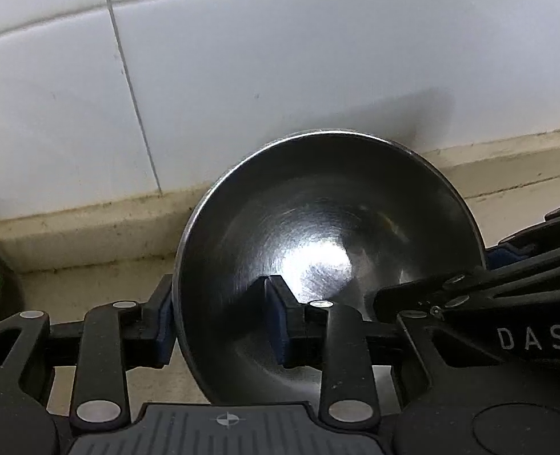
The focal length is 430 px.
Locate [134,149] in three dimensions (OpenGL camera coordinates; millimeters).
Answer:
(-80, 43, -224)

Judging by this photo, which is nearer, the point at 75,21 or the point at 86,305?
the point at 75,21

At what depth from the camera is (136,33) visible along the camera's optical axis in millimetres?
170

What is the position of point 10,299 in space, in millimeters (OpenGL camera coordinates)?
(-170, -50, -230)

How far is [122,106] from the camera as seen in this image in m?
0.199

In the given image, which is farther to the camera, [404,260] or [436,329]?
[404,260]

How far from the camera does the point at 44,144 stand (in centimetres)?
20.4

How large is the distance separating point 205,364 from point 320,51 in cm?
15.6

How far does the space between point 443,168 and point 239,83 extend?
0.156 meters

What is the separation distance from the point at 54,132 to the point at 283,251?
0.139 metres

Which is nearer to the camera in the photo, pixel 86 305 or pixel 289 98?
pixel 289 98

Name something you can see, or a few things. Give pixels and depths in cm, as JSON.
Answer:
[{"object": "steel bowl", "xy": [332, 234], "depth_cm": 17.0}]

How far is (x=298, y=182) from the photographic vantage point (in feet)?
0.524

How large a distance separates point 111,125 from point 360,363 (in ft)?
0.600

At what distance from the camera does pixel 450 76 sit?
23.3 centimetres

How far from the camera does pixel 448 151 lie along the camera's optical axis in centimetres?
28.4

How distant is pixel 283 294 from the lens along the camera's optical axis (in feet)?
0.443

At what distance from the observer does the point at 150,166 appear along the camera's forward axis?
237 mm
